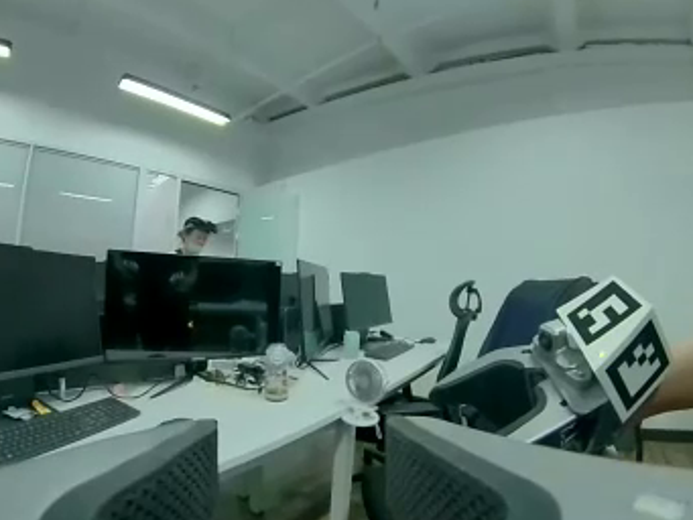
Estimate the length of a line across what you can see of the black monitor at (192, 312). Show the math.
Physical size ≈ 34.6 cm
Endpoints: (192, 256), (192, 356)
Size in pixels = 356 − 256 = 100 px
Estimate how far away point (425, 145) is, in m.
3.03
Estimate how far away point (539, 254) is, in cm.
230.8
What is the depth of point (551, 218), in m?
2.27
